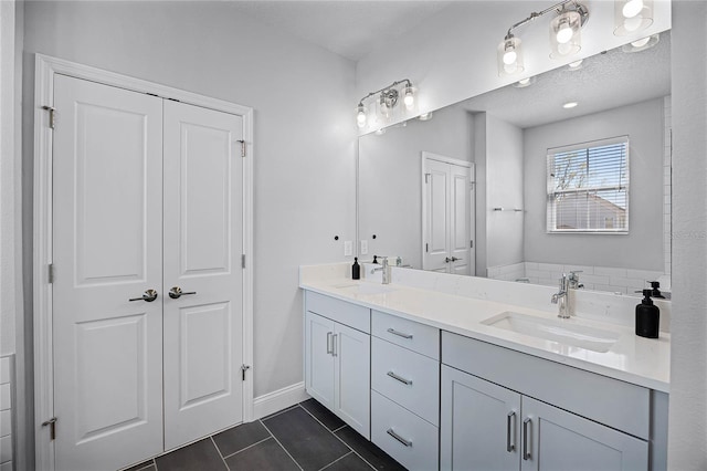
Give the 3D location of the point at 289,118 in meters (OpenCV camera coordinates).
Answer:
(-0.47, -0.86, 2.43)

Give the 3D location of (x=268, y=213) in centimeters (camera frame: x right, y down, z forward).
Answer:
(-60, -15, 233)

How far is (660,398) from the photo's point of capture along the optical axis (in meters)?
0.93

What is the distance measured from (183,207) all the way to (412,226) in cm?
151

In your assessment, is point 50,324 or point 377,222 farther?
point 377,222

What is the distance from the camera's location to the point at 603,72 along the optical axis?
4.88 feet

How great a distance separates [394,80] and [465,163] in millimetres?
941

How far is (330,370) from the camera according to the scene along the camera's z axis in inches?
85.7

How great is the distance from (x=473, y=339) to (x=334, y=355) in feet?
3.48

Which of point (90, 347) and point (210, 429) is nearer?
point (90, 347)

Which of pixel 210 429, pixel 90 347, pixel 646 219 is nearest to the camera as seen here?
pixel 646 219

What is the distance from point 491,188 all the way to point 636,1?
0.96 m

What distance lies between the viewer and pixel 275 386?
2.37 meters

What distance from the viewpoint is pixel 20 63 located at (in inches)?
58.6

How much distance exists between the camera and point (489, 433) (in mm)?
1309

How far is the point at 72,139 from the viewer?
1633mm

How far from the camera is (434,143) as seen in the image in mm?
2211

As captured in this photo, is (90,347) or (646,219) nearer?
(646,219)

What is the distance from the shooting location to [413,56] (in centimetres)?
233

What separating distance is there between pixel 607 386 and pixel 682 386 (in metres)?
0.26

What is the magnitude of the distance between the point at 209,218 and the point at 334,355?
118 cm

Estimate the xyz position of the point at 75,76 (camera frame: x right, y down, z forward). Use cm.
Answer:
(-139, -79, 164)

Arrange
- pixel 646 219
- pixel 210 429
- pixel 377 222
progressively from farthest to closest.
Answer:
pixel 377 222
pixel 210 429
pixel 646 219
